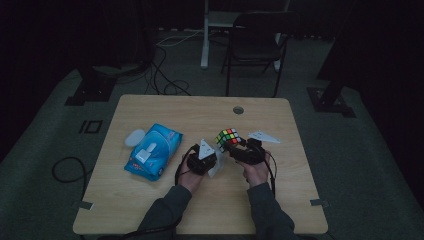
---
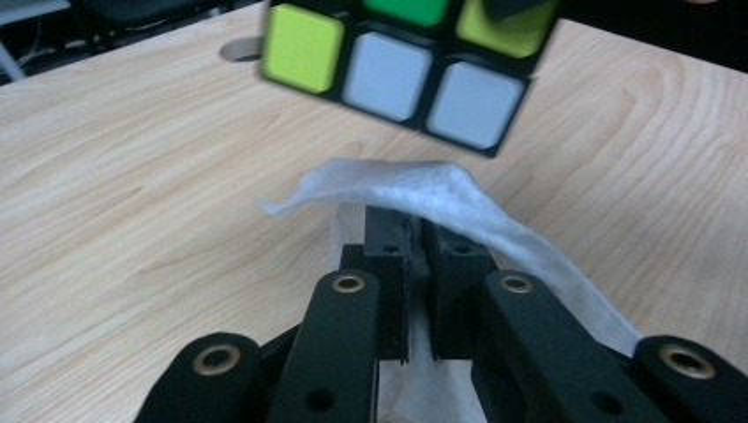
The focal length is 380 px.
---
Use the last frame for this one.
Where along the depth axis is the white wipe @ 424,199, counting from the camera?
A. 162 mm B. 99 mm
B.
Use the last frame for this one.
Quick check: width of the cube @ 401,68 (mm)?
15 mm.
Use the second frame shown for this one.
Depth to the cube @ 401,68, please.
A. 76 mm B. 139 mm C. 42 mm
A.
